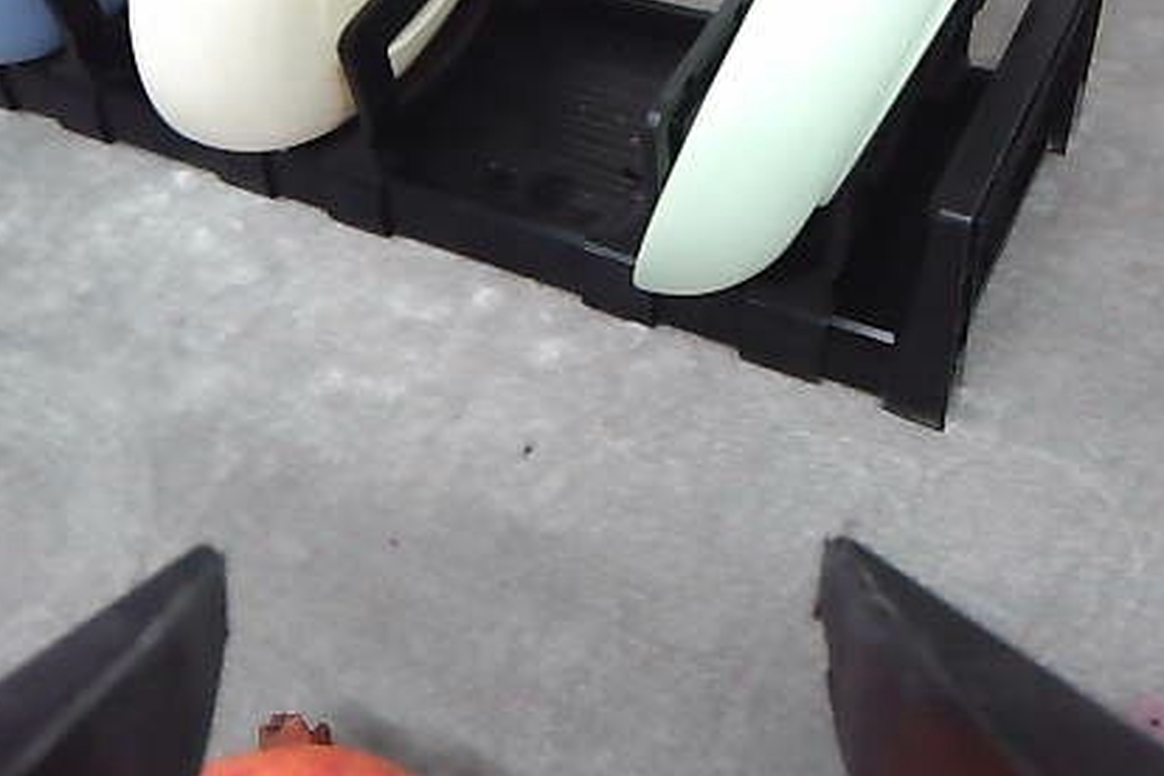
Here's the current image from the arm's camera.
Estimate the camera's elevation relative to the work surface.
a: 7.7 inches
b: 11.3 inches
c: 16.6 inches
b
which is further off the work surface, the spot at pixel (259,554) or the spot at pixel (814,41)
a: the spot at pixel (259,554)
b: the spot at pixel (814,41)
b
